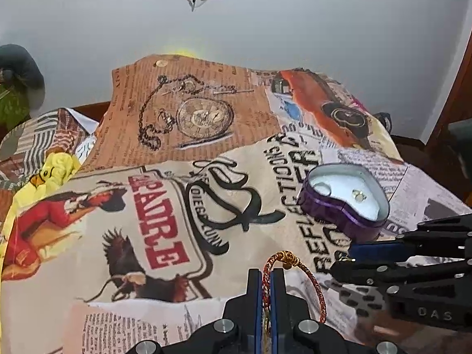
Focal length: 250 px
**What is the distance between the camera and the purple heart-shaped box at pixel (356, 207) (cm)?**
26.3cm

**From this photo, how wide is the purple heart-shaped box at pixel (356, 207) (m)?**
0.099m

